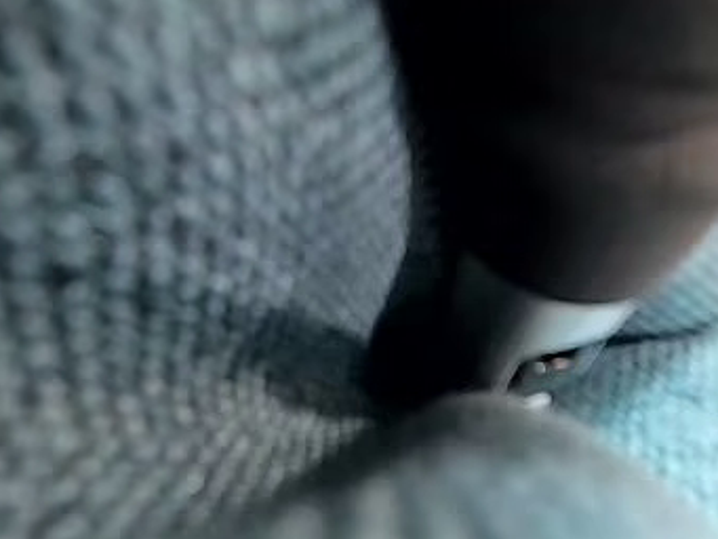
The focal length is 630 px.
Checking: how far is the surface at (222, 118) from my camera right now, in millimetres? The surface at (222, 118) sits about 71mm away.
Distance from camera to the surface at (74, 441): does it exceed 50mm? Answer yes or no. Yes
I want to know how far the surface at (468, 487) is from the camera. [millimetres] 70mm.
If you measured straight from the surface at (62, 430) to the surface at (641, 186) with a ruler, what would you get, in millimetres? Roughly 69mm.
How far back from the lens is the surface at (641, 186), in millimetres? The surface at (641, 186) sits about 64mm away.
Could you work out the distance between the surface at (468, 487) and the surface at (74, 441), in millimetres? roughly 46mm
